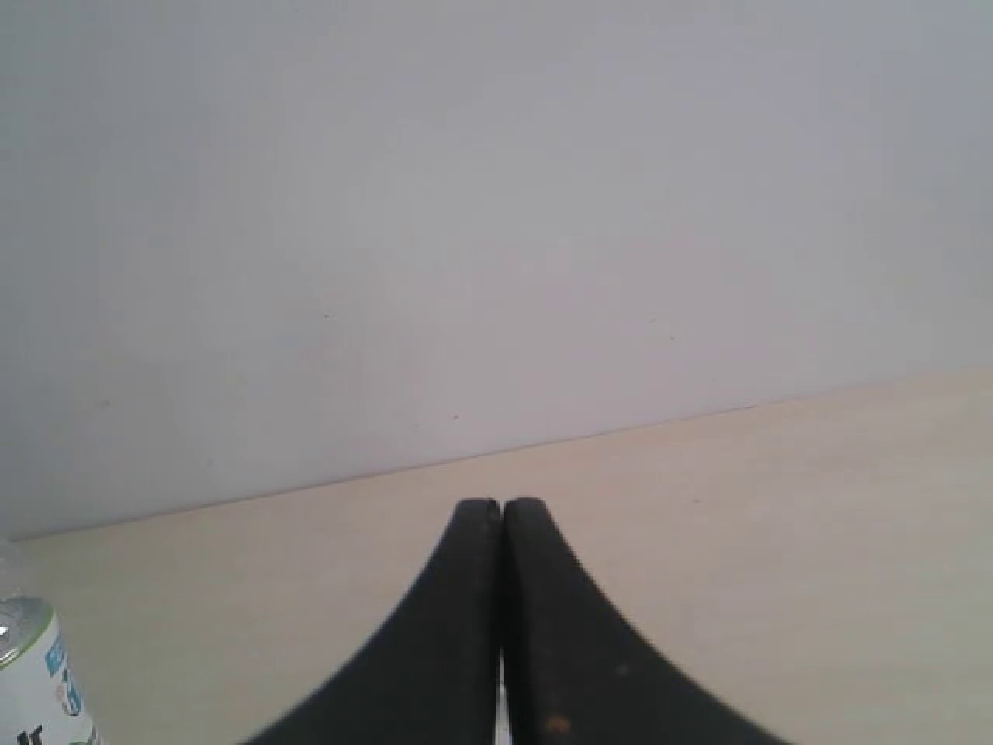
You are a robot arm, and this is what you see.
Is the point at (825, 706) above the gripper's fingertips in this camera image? No.
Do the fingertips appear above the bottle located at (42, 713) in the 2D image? Yes.
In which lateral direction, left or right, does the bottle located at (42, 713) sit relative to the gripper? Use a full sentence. To center on the bottle located at (42, 713), the arm must translate left.
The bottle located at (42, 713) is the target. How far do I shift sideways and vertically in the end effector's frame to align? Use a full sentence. To line the gripper up with the bottle located at (42, 713) in its own frame, it should move 0.190 metres to the left and 0.186 metres down.
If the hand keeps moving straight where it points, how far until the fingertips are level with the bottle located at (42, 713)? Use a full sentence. The forward offset of the bottle located at (42, 713) from the gripper's fingertips along the gripper's axis is 0.151 metres.
